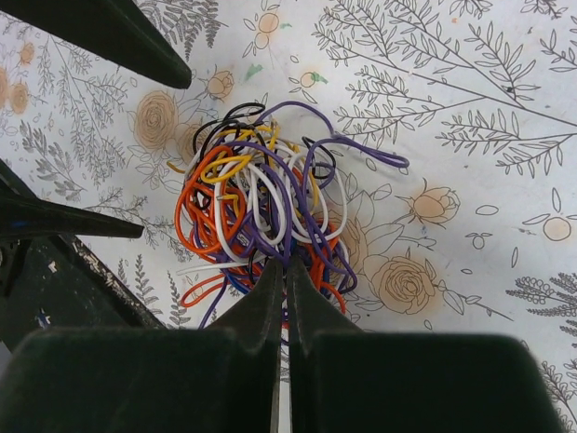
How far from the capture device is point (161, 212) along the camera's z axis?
0.796 feet

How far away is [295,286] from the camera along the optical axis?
0.359 feet

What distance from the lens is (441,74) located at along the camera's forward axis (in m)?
0.16

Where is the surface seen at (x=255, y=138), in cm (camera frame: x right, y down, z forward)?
(-1.3, -3.0, 14.1)

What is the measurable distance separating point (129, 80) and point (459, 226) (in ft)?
0.76

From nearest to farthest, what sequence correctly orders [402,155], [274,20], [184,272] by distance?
1. [402,155]
2. [274,20]
3. [184,272]

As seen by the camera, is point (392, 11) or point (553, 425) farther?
point (392, 11)

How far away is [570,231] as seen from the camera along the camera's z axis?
5.51 inches

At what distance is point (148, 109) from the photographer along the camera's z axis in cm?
24.8

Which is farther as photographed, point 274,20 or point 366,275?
point 274,20

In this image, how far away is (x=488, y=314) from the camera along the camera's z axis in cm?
15.3

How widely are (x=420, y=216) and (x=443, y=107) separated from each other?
0.05 metres

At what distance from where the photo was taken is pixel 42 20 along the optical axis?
133mm

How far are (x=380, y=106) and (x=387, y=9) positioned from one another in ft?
0.15

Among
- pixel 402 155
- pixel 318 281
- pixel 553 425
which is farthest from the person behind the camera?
pixel 402 155

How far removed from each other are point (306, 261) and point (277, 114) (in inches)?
3.63

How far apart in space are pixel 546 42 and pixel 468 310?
11.3 centimetres

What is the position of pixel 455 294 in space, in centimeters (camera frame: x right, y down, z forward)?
(7.3, 3.4, 15.9)

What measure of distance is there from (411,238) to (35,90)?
13.02 inches

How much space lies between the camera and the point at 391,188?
17.2 centimetres

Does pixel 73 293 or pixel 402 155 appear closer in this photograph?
pixel 402 155

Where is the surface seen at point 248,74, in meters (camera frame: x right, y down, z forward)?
(-0.023, -0.081, 0.210)

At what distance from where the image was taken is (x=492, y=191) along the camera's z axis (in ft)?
0.50
